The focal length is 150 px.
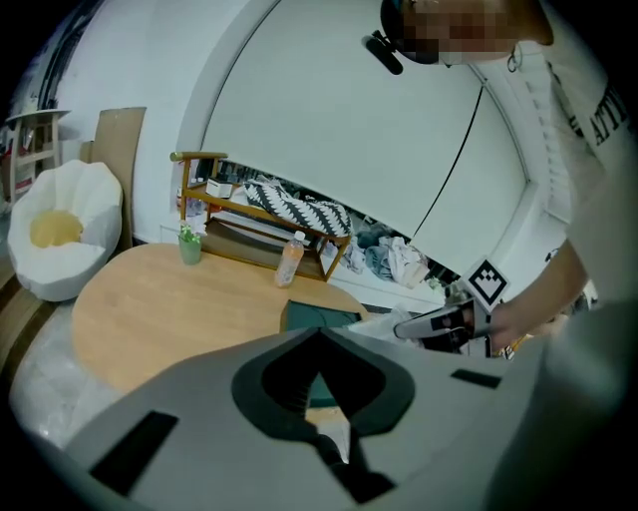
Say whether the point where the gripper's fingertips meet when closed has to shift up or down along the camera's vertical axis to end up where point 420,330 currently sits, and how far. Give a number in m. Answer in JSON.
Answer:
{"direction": "down", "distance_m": 0.056}

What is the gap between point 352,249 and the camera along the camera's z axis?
3.743 ft

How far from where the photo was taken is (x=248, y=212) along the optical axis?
47.8cm

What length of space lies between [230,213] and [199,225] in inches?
27.31

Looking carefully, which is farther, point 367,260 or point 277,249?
point 367,260

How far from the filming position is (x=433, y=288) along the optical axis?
157.3 centimetres

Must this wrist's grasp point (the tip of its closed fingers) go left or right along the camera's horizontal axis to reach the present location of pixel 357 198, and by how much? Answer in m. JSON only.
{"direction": "right", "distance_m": 0.251}

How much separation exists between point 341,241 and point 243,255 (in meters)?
0.440

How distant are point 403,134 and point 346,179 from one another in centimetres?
52.7

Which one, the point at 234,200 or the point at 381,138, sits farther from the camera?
the point at 381,138

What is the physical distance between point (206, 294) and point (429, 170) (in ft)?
4.976

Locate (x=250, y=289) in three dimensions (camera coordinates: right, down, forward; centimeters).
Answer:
(-23.5, 11.8, 47.4)

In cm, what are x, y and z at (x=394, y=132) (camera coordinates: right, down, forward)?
(49.2, -82.1, 77.7)

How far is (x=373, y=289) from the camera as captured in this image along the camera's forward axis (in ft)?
4.038

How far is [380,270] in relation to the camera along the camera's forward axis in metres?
1.172

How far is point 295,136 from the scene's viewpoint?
0.756 metres

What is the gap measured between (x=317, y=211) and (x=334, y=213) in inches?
2.79

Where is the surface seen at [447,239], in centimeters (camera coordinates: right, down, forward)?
(131.9, -16.8, 129.2)

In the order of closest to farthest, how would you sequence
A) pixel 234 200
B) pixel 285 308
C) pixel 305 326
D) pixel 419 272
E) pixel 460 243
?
pixel 305 326, pixel 285 308, pixel 234 200, pixel 419 272, pixel 460 243

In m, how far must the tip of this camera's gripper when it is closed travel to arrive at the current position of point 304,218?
0.420

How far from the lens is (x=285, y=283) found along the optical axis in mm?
526

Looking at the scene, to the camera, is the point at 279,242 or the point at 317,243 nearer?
the point at 279,242

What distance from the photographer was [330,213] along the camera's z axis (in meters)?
0.530

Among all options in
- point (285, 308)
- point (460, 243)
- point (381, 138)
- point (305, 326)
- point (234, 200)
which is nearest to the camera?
point (305, 326)

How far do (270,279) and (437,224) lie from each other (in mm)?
1480

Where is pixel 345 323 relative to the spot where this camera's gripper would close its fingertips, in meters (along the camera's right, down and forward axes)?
(0.068, 0.157, 0.323)

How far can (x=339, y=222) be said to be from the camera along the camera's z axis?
0.560 m
